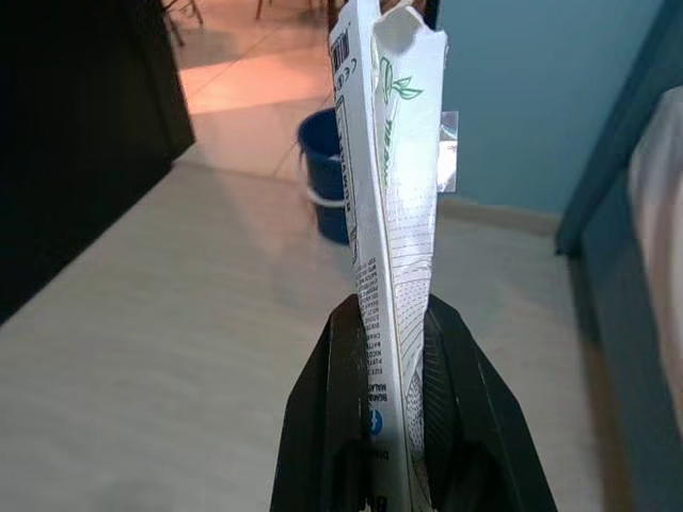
Of pixel column 418, row 408 and pixel column 44, row 314, the one sitting further away is pixel column 44, row 314.
Pixel column 631, row 182 and pixel column 134, row 412 sit about 102.9 cm from each other.
Of the pair pixel column 593, row 177 and pixel column 631, row 182, the one farther out is pixel column 593, row 177.
Of the two, pixel column 64, row 485 and pixel column 537, row 80, the farther is pixel column 537, row 80.
The actual distance between pixel column 44, row 314 and pixel column 64, row 485 is close to 37.1 cm.
